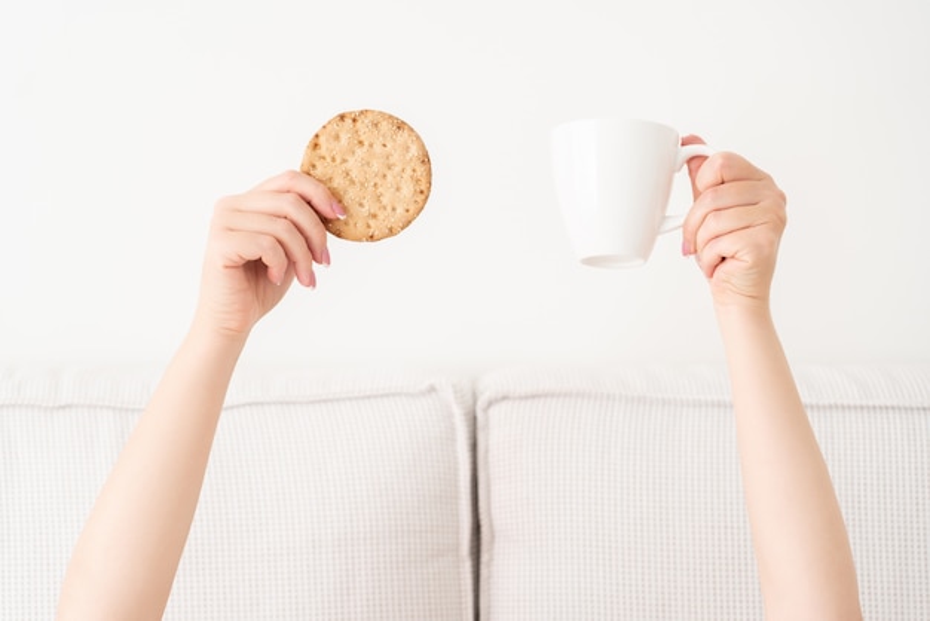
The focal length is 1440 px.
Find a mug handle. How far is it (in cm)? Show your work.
Position in the image: (678, 167)
Opposite edges: (666, 232), (696, 144)
Size in the image = sqrt((696 - 666)^2 + (232 - 144)^2) = 93 px
Real size ≈ 6.2 cm
Depth = focal length * real size / size in the image = 1440 * 6.2 / 93 = 96.0 cm
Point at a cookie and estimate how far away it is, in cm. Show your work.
Position in the image: (370, 173)
Opposite edges: (342, 113), (398, 232)
Size in the image = sqrt((398 - 342)^2 + (232 - 113)^2) = 132 px
Real size ≈ 9.2 cm
Depth = focal length * real size / size in the image = 1440 * 9.2 / 132 = 100.4 cm
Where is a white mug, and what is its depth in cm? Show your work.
Position in the image: (617, 186)
Opposite edges: (608, 266), (626, 121)
Size in the image = sqrt((626 - 608)^2 + (266 - 121)^2) = 146 px
Real size ≈ 9.5 cm
Depth = focal length * real size / size in the image = 1440 * 9.5 / 146 = 93.7 cm
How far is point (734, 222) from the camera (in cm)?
94.3
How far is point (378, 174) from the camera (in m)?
1.01
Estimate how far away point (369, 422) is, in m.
1.19
